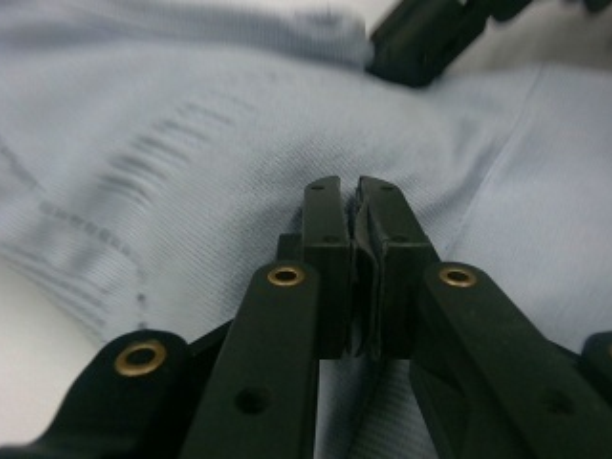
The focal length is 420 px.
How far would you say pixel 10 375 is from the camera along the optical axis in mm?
126

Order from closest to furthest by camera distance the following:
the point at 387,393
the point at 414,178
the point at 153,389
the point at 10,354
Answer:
the point at 153,389, the point at 387,393, the point at 414,178, the point at 10,354

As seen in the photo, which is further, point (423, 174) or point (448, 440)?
point (423, 174)

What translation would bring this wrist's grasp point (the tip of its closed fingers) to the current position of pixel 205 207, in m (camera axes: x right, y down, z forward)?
(-0.031, 0.000, -0.011)

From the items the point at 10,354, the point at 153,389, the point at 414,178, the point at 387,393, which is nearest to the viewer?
the point at 153,389

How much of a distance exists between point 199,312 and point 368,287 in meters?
0.037

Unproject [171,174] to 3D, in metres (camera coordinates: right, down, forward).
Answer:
(-0.032, -0.013, 0.099)

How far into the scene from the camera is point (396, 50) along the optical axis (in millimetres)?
145

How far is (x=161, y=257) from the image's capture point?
95 millimetres

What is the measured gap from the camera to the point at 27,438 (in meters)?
0.115

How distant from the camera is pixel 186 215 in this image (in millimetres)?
96

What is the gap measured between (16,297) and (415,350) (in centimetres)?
13.3

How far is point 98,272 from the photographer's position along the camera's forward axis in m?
0.099

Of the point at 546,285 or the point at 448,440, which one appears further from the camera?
the point at 546,285

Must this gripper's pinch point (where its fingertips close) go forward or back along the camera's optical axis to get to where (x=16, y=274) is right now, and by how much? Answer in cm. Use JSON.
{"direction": "forward", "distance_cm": 3.8}

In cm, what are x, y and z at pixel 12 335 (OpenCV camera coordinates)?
(-9.2, 3.3, 13.3)

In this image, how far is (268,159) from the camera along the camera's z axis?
10.1 cm

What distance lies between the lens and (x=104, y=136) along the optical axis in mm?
105

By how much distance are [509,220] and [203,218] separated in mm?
76

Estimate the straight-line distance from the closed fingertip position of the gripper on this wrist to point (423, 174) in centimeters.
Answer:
2.5

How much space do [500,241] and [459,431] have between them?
0.054 meters

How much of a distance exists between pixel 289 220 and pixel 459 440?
0.057 meters

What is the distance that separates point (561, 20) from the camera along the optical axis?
0.643ft

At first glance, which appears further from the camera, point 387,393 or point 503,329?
point 387,393

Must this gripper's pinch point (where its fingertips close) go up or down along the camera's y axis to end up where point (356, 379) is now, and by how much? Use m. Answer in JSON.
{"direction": "down", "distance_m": 0.035}

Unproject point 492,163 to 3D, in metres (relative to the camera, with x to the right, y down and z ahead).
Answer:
(0.052, -0.019, 0.114)

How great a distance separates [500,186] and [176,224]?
0.084 meters
